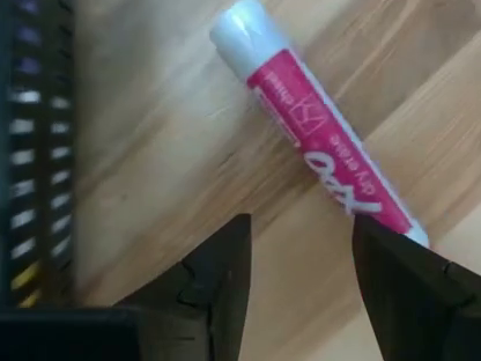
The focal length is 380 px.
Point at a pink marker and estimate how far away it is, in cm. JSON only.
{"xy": [316, 130], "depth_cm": 11.0}
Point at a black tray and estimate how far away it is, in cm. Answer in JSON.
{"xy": [36, 130], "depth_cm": 9.8}
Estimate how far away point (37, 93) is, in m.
0.098
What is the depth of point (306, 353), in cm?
13.5
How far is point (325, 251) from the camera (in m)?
0.132
